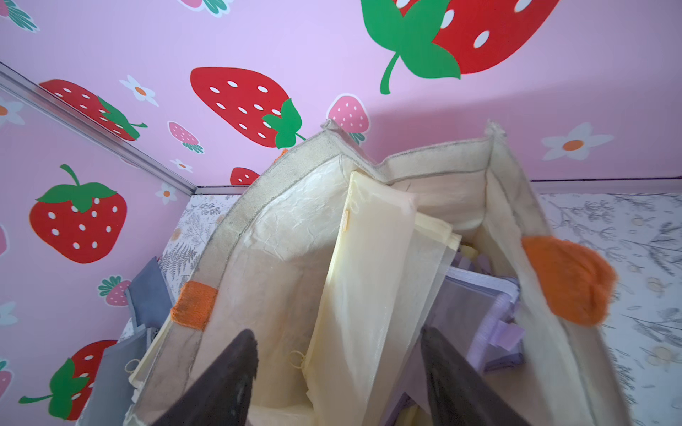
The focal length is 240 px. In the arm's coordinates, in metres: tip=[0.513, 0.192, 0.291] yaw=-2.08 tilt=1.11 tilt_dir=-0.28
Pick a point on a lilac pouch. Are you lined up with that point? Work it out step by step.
Lilac pouch: pixel (480, 313)
Spot straight below the gripper: (407, 364)
Error right in the image ≈ 0.065 m
Error up in the image ≈ 0.037 m
Image right, in the arm's axes = (cos(yaw), sin(yaw)) = (cos(-2.08), sin(-2.08)) = (-0.487, -0.873)
Image up, in the arm's axes = (-sin(yaw), cos(yaw)) = (0.873, -0.487)
Move = error right × image right + error up × image up = 0.065 × (-0.487, -0.873) + 0.037 × (0.873, -0.487) = (0.001, -0.075) m
Target = tip + move = (0.513, 0.192) + (0.001, -0.075) = (0.514, 0.117) m
Length of the move = √(0.001² + (-0.075)²) = 0.075 m
Lined up (within 0.02 m)? 0.075 ≥ 0.02, so no
